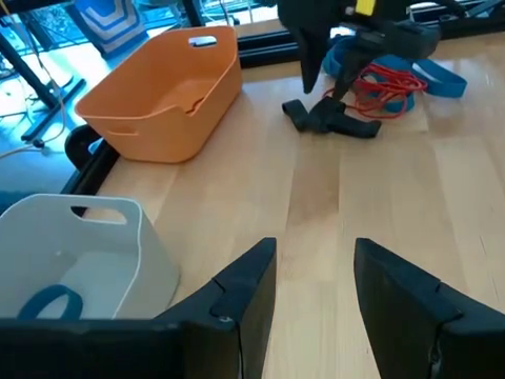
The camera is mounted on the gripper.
Query: Give the along-axis distance from the fingertip plane to the grey basket at (54, 275). Give it in cm.
Result: 17.1 cm
Query: To get the tool pointing straight at the grey basket at (54, 275), which way do I go and by how much? Give it in cm.
Result: 22.7 cm left; 12.4 cm down
